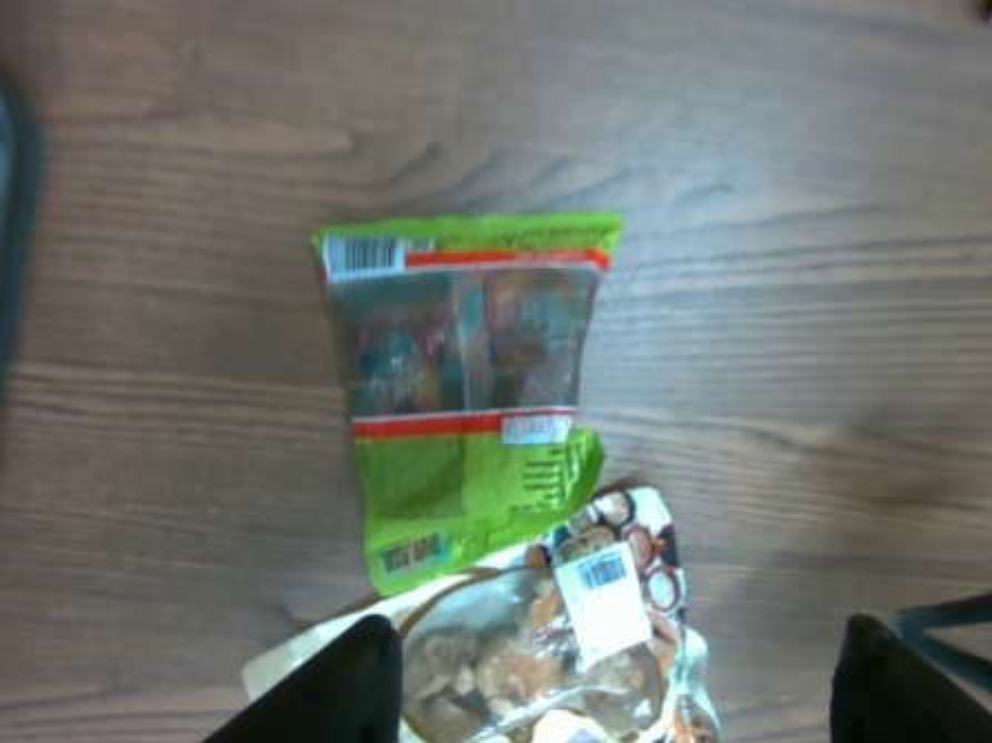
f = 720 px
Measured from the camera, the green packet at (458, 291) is 32.3 centimeters away.
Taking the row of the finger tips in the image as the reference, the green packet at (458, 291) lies above it.
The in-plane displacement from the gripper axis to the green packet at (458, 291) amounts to 6.6 centimeters left and 2.6 centimeters down.
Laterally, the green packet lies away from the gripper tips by 6.6 centimeters left.
